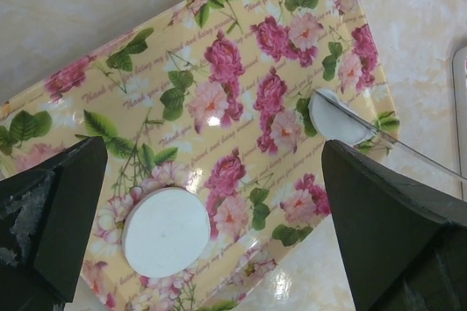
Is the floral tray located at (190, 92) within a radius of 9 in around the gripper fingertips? yep
